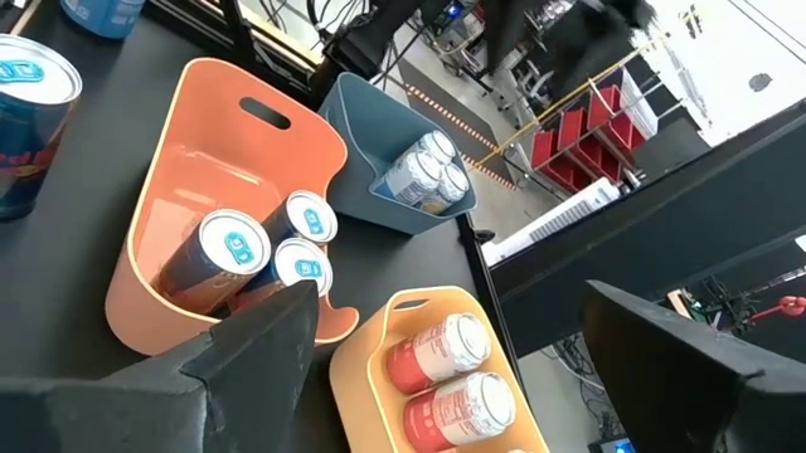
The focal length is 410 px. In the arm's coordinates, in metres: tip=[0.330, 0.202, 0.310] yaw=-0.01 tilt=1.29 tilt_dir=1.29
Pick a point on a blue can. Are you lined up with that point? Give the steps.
Blue can: at (40, 79)
Where the gripper would land if lowered vertically: below the image
Offset right in the image: about -0.163 m
Offset up in the image: about 0.176 m
Image right, in the arm's axes = (cos(yaw), sin(yaw)) = (cos(-0.01), sin(-0.01)) = (1.000, -0.010)
Image up, in the arm's axes = (-sin(yaw), cos(yaw)) = (0.010, 1.000)
Move = offset right * image right + offset up * image up = -0.163 * (1.000, -0.010) + 0.176 * (0.010, 1.000) = (-0.161, 0.178) m
New position = tip + move = (0.330, 0.202) + (-0.161, 0.178) = (0.169, 0.380) m
Distance to move = sqrt((-0.161)^2 + 0.178^2) = 0.240 m
Lined up (within 0.02 m)? 0.240 >= 0.02, so no
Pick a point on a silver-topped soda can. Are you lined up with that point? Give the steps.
Silver-topped soda can: at (222, 253)
Where the gripper would land if lowered vertically: below the image
Offset right in the image: about -0.023 m
Offset up in the image: about 0.120 m
Image right, in the arm's axes = (cos(yaw), sin(yaw)) = (cos(-0.01), sin(-0.01)) = (1.000, -0.010)
Image up, in the arm's axes = (-sin(yaw), cos(yaw)) = (0.010, 1.000)
Move = offset right * image right + offset up * image up = -0.023 * (1.000, -0.010) + 0.120 * (0.010, 1.000) = (-0.022, 0.120) m
New position = tip + move = (0.330, 0.202) + (-0.022, 0.120) = (0.308, 0.322) m
Distance to move = sqrt((-0.022)^2 + 0.120^2) = 0.122 m
Lined up (within 0.02 m)? 0.122 >= 0.02, so no
